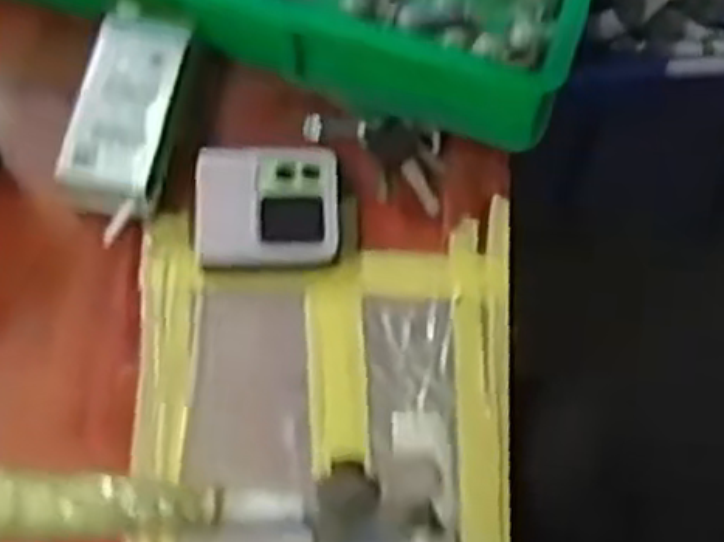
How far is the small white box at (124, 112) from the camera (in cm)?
65.9
